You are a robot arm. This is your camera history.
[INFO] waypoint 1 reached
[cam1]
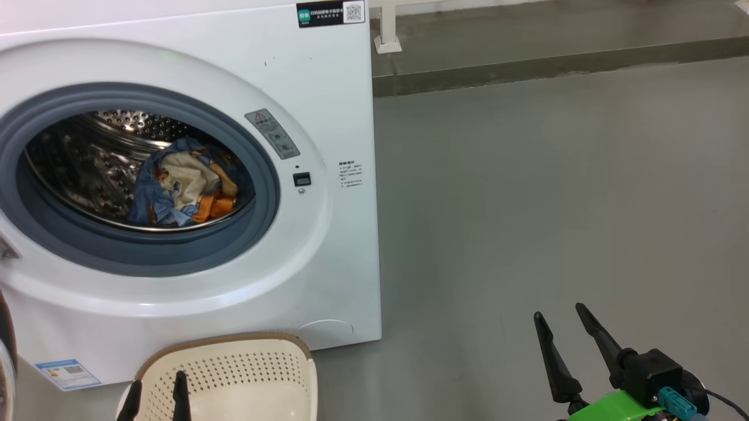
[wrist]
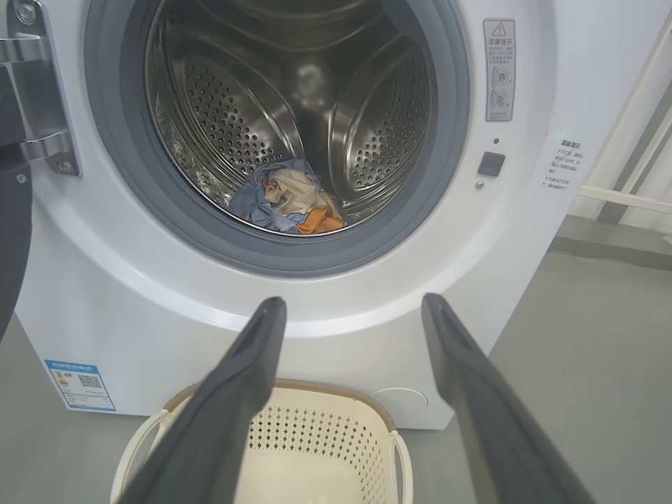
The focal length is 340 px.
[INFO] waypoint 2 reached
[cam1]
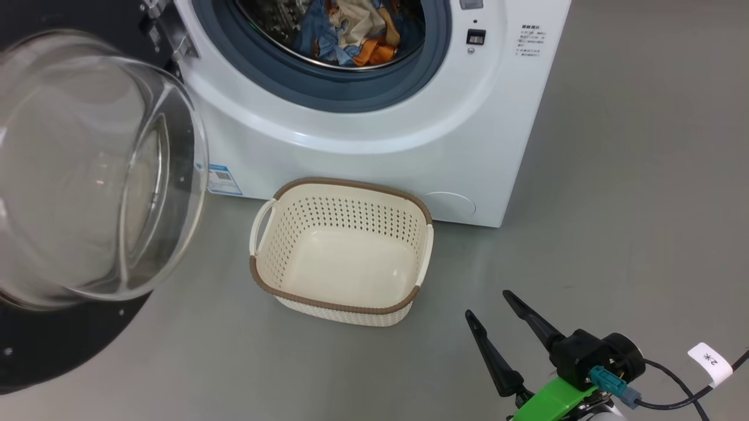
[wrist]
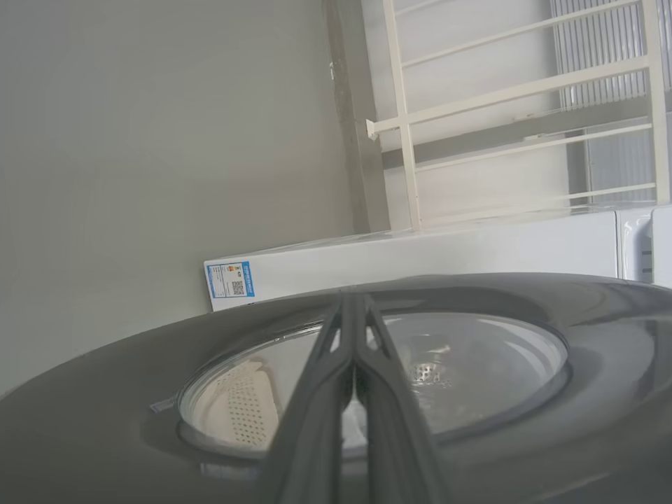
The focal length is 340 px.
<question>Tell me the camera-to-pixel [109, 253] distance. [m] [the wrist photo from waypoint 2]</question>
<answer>0.514 m</answer>
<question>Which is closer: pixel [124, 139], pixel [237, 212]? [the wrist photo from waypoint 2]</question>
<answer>pixel [124, 139]</answer>
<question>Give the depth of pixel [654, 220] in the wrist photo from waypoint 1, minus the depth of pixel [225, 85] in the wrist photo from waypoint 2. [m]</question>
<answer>0.574 m</answer>
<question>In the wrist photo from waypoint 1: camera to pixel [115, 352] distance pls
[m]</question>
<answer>0.416 m</answer>
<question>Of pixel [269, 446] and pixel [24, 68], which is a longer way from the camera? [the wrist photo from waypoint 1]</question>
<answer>pixel [269, 446]</answer>
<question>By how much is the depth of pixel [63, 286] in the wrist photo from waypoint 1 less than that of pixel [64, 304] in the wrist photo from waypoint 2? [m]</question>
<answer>0.103 m</answer>
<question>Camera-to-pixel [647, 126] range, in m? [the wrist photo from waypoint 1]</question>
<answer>1.079 m</answer>
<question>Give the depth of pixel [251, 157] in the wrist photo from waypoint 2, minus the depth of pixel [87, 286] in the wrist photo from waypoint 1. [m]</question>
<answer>0.402 m</answer>
